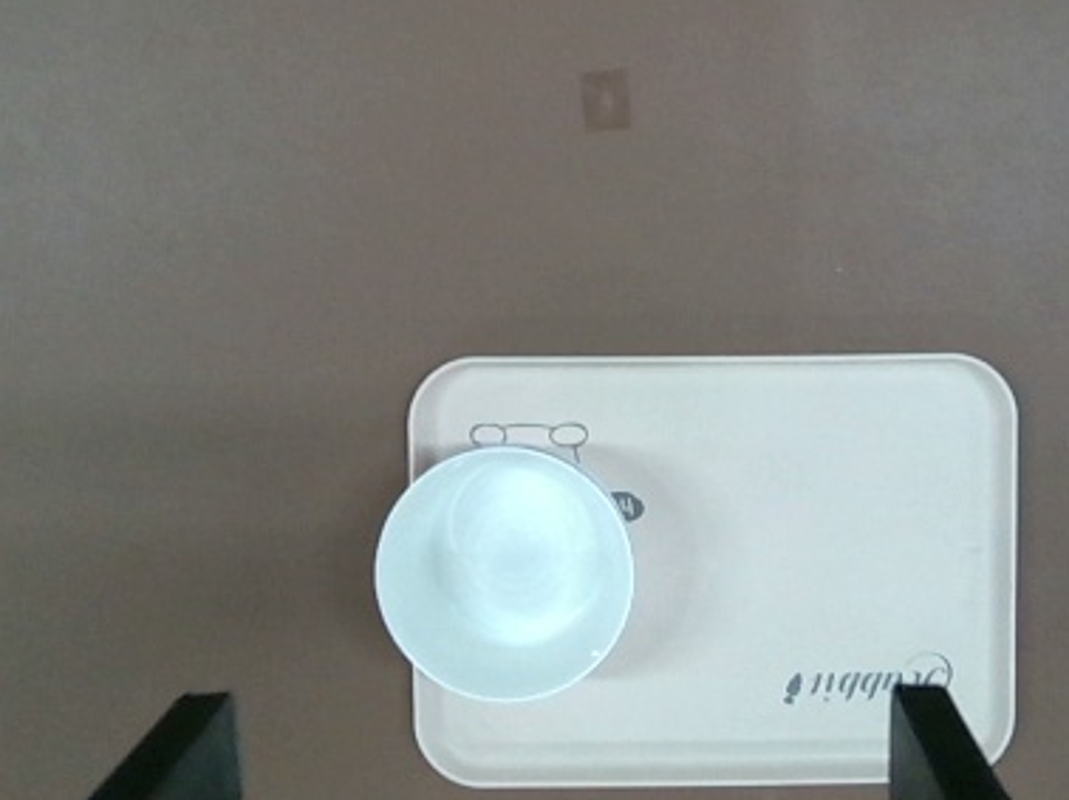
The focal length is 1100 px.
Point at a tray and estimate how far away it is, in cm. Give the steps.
Position in the image: (815, 507)
Endpoints: (711, 360), (711, 784)
Span in pixels = 784 - 360 = 424 px
Physical span ≈ 21.9 cm
Depth = focal length * physical span / span in pixels = 1100 * 21.9 / 424 = 56.8 cm
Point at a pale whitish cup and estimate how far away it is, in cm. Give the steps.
Position in the image: (501, 566)
Endpoints: (377, 573), (632, 573)
Span in pixels = 632 - 377 = 255 px
Physical span ≈ 11.8 cm
Depth = focal length * physical span / span in pixels = 1100 * 11.8 / 255 = 50.9 cm
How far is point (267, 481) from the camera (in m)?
0.560
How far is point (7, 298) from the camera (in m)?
0.557
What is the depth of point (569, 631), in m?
0.531
